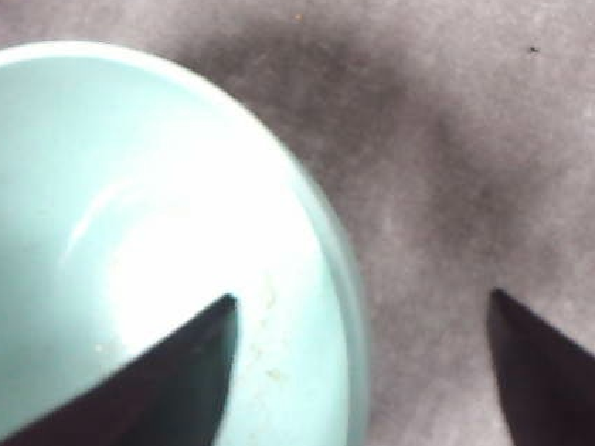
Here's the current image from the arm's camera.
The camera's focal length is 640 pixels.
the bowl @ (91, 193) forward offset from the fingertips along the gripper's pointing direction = 4.3 centimeters
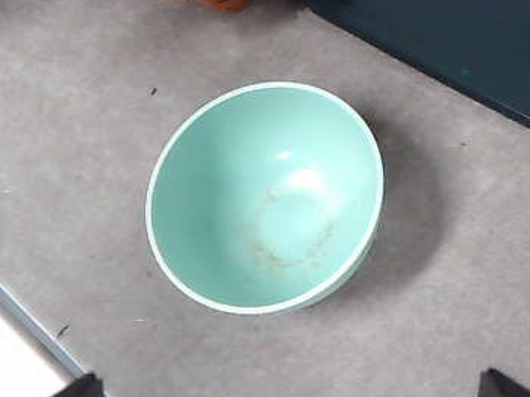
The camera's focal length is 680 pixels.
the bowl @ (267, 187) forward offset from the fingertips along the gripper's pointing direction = 26.5 centimeters
